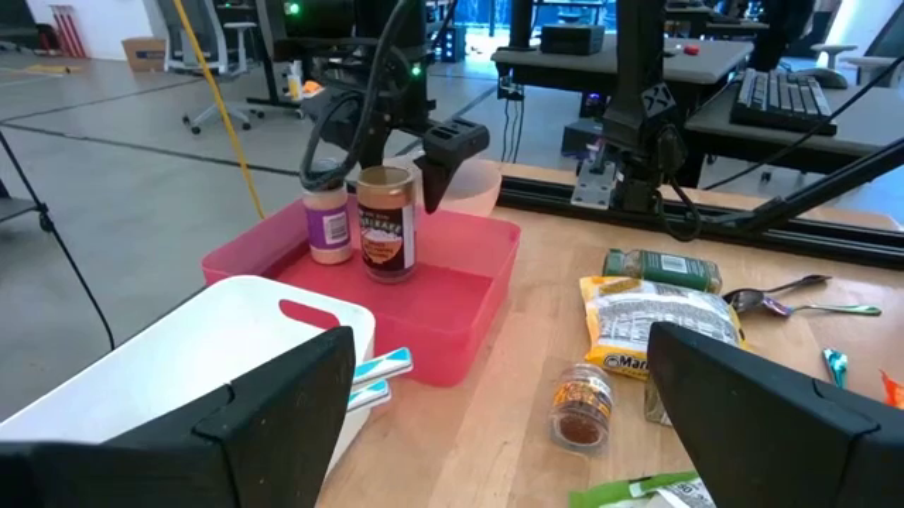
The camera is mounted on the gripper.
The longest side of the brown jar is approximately 11.8 centimeters.
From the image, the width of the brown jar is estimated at 5.5 centimeters.
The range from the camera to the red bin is 46.1 centimeters.
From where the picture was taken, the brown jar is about 45.2 centimeters away.
